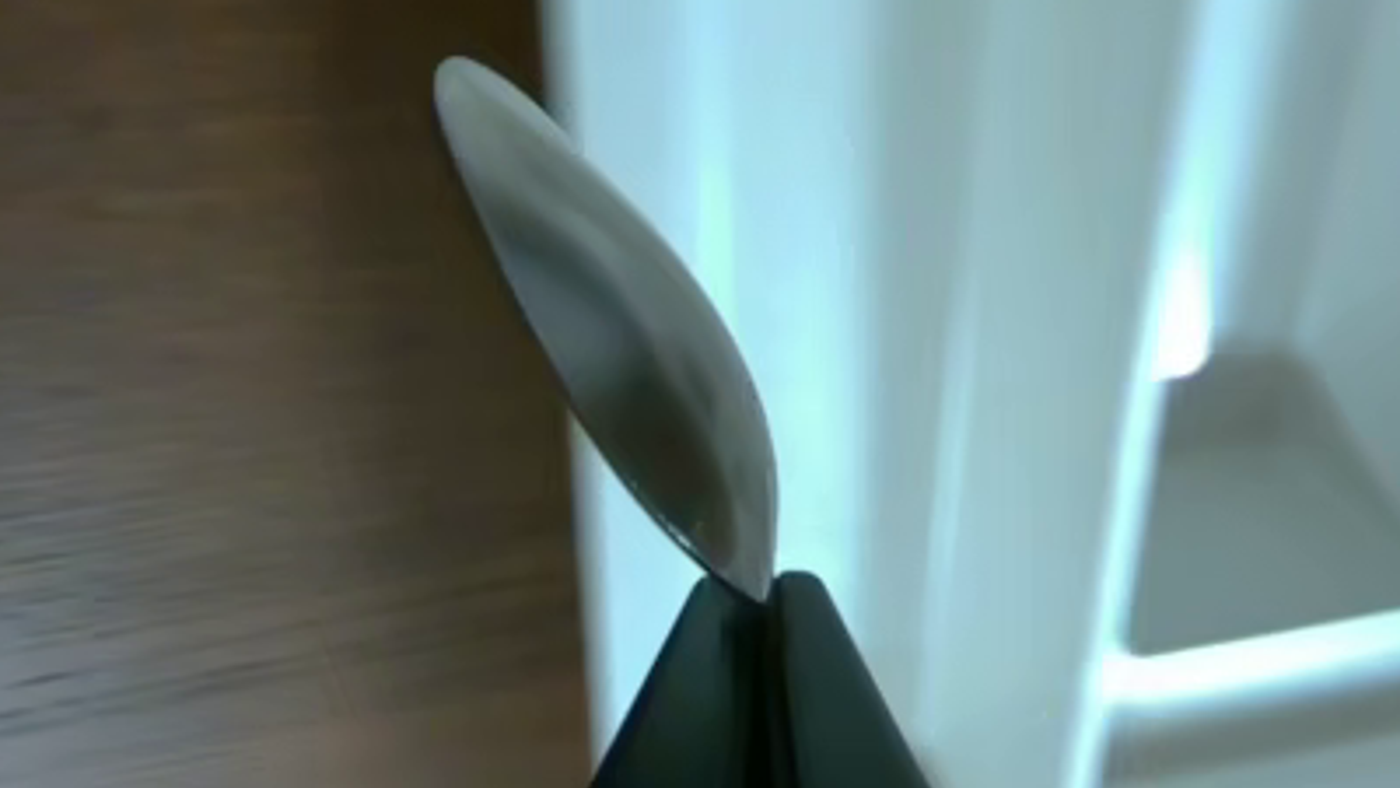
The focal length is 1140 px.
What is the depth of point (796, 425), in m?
0.233
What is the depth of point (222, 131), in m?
0.188
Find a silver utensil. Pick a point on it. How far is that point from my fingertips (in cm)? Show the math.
Where the fingertips would meet: pixel (759, 632), depth ≈ 9.5 cm
Silver utensil: pixel (621, 316), depth ≈ 9.1 cm
Forward = object depth - fingertip depth = 9.1 - 9.5 = -0.4 cm
Right of the fingertips ≈ -1.1 cm
Down from the fingertips ≈ -2.7 cm
Total distance = sqrt(forward^2 + right^2 + down^2) = sqrt((-0.4)^2 + (-1.1)^2 + (-2.7)^2) = 2.9 cm
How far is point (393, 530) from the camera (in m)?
0.225
